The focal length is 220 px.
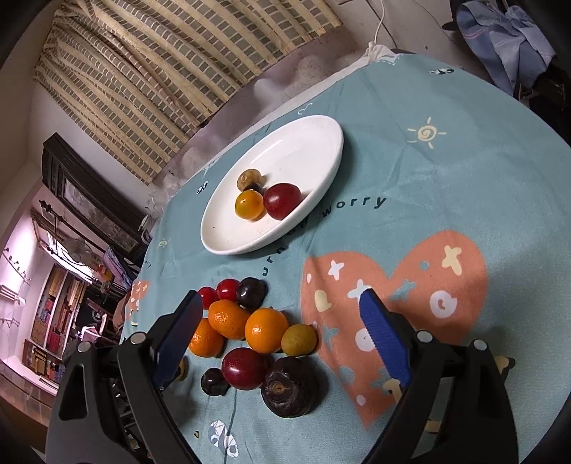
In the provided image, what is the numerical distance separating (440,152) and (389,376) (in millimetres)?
185

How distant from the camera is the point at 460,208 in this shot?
120 millimetres

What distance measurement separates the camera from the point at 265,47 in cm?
66.9

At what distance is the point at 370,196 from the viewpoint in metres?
0.20

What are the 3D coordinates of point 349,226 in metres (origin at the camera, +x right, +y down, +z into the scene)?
(0.061, -0.006, 0.195)

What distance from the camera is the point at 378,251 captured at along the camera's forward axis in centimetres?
16.0

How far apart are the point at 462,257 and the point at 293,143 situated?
1.006 ft

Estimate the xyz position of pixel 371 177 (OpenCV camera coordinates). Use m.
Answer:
(0.090, -0.057, 0.205)

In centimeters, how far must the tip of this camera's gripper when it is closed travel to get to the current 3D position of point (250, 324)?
6.0

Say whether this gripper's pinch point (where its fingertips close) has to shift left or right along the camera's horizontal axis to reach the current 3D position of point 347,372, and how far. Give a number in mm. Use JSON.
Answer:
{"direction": "right", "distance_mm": 42}

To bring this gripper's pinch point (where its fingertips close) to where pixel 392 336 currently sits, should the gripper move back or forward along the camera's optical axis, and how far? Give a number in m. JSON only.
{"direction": "back", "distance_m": 0.056}

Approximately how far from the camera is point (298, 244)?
8.85 inches

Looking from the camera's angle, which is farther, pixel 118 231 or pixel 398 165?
pixel 118 231

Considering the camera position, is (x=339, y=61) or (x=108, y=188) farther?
(x=108, y=188)

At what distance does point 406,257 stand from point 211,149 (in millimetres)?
1259

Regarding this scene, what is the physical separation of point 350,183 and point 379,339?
17.5 centimetres

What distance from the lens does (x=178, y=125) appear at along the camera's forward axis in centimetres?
92.7

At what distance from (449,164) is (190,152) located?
132.7cm

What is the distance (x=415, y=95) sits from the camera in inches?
8.14

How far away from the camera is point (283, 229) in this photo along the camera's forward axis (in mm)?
216

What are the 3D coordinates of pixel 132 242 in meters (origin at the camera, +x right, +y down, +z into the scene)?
(-1.307, 0.079, 1.576)

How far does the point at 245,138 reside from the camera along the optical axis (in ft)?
1.87

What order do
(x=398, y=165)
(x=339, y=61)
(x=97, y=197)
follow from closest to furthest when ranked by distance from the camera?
1. (x=398, y=165)
2. (x=339, y=61)
3. (x=97, y=197)

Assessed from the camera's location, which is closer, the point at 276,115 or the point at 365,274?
the point at 365,274

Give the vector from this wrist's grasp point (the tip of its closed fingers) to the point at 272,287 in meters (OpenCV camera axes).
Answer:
(-0.012, 0.018, 0.087)

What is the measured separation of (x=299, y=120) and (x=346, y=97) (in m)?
0.10

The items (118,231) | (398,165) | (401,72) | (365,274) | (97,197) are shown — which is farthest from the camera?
(118,231)
